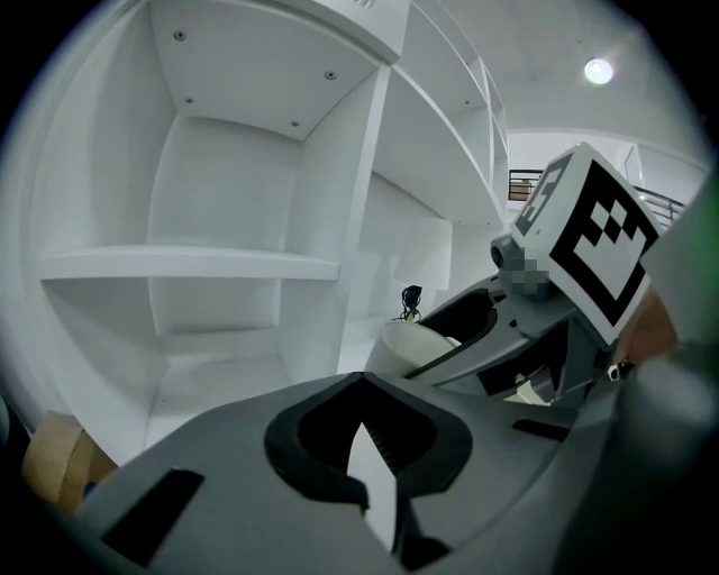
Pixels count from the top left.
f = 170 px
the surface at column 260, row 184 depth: 27 cm
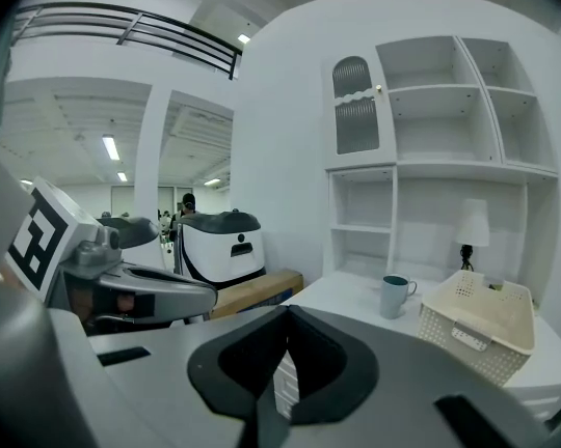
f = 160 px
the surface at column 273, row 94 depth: 123 cm
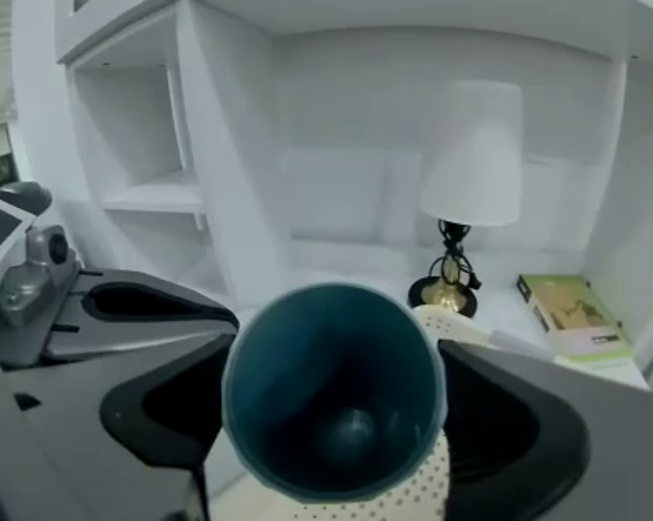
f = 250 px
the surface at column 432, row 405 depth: 7 cm
